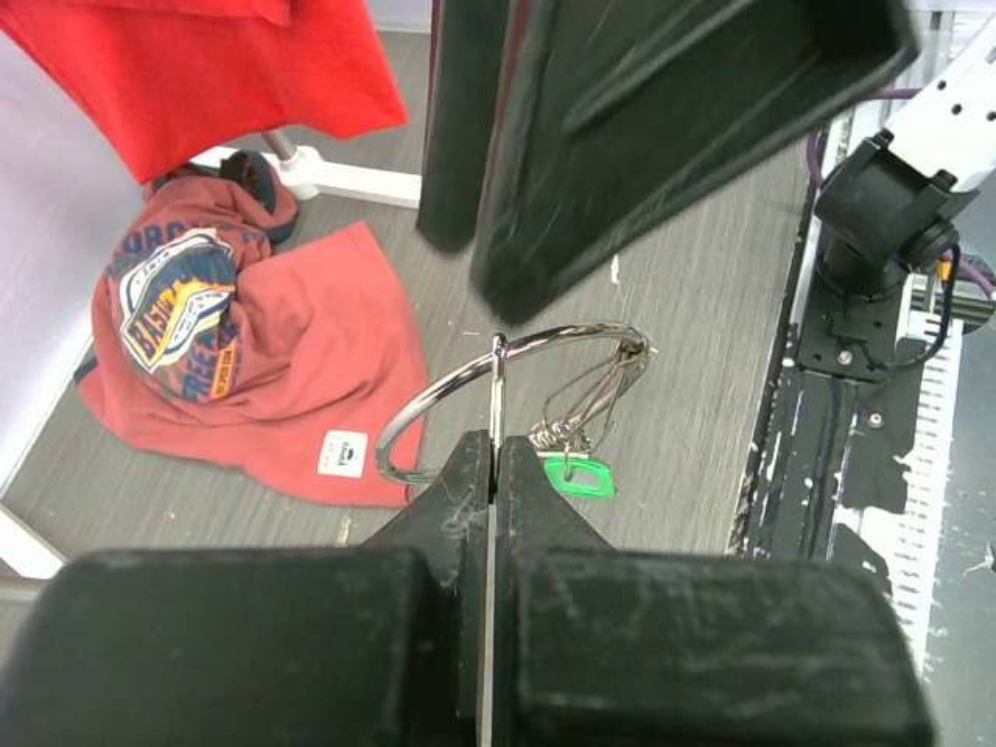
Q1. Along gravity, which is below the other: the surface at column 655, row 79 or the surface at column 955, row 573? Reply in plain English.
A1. Of the surface at column 655, row 79 and the surface at column 955, row 573, the surface at column 955, row 573 is lower.

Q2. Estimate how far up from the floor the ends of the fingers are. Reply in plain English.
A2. The tool tip's height over the floor is 0.367 meters.

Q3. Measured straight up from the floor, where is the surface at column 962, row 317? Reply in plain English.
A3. The surface at column 962, row 317 is 0.000 meters above the floor.

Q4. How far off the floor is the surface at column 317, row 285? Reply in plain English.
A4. The surface at column 317, row 285 is 0.048 meters above the floor.

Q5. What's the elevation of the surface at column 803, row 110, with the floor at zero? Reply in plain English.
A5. Measured up from the floor, the surface at column 803, row 110 is at 0.422 meters.

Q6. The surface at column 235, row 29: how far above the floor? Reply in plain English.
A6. The surface at column 235, row 29 is 0.215 meters above the floor.

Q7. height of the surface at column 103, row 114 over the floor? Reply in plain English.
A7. The surface at column 103, row 114 is 0.176 meters above the floor.

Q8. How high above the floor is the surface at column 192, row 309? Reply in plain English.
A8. The surface at column 192, row 309 is 0.082 meters above the floor.

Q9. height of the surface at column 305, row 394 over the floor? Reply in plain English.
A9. The surface at column 305, row 394 is 0.023 meters above the floor.

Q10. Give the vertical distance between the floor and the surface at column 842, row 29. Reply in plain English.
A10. Relative to the floor, the height of the surface at column 842, row 29 is 0.427 meters.

